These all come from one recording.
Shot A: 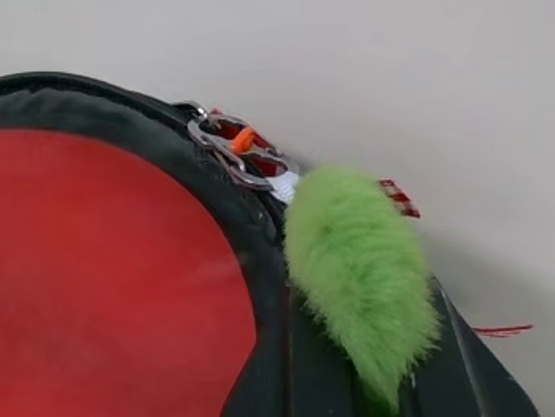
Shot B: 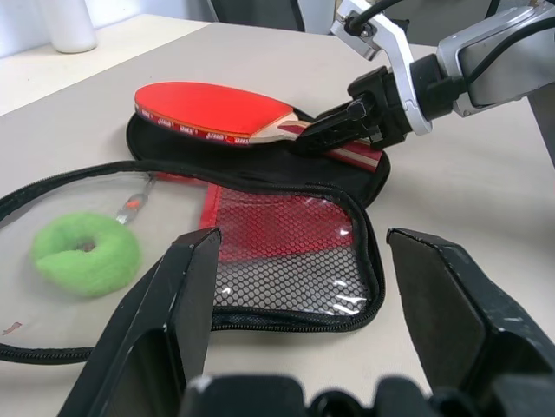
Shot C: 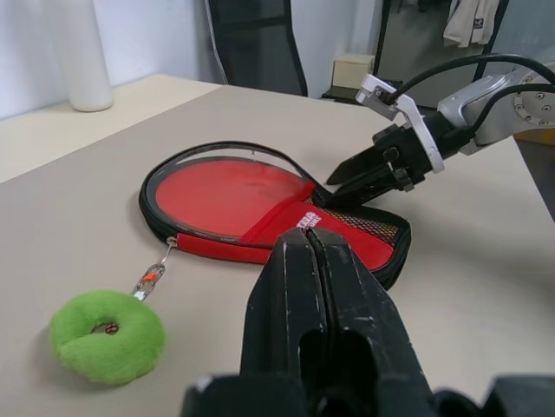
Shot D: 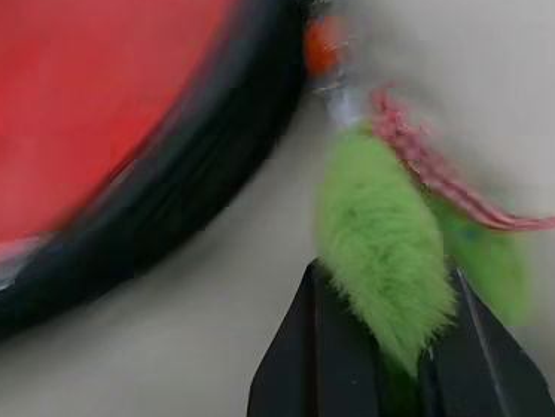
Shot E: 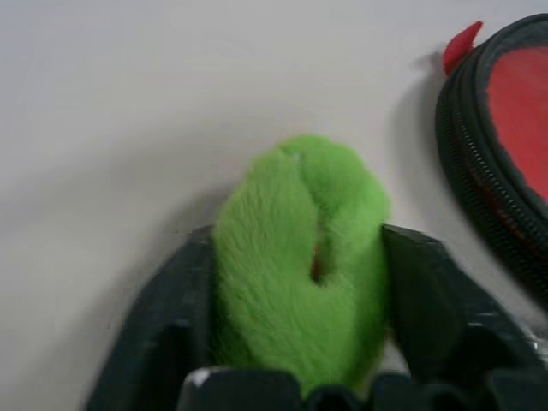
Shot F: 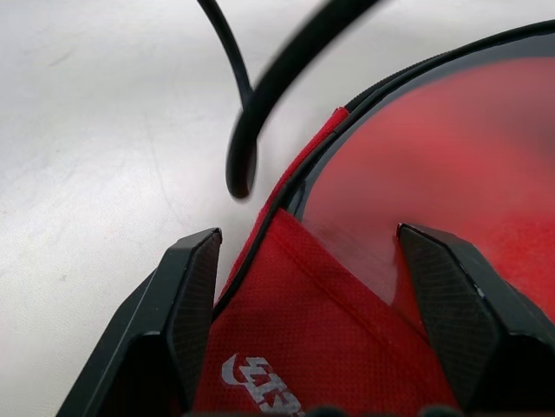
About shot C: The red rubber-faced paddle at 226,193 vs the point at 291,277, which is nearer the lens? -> The point at 291,277
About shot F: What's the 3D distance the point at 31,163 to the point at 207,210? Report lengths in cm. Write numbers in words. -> Ten centimetres
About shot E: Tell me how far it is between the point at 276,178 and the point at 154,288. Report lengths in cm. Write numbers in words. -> Four centimetres
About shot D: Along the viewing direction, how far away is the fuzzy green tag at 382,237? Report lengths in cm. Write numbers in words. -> Seven centimetres
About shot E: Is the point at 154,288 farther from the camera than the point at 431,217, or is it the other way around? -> The point at 431,217
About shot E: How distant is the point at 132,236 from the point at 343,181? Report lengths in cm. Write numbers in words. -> Seven centimetres
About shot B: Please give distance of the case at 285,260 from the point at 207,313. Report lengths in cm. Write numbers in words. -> Fourteen centimetres
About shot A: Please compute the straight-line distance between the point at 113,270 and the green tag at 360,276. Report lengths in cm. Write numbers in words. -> Six centimetres
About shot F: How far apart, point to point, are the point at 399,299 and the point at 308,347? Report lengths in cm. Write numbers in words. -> Three centimetres
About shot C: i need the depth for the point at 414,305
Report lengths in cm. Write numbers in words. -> Twenty-six centimetres
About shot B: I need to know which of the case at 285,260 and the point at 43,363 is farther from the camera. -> The case at 285,260
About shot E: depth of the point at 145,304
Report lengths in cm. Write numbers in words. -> Seven centimetres
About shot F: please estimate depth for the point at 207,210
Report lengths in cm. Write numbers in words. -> Thirteen centimetres
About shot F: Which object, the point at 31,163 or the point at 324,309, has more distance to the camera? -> The point at 31,163
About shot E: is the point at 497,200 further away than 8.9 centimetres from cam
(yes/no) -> Yes
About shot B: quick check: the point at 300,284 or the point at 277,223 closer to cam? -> The point at 300,284
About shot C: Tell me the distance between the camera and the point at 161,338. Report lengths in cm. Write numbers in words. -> Twenty-two centimetres
